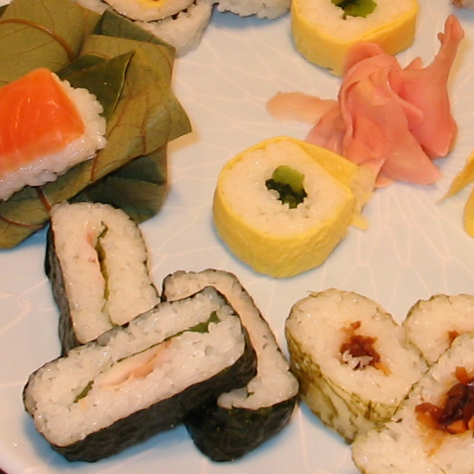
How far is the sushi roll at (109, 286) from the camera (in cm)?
40.3
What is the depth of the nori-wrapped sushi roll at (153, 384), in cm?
36.3
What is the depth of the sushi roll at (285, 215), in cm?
42.9
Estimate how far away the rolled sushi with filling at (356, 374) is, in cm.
38.5
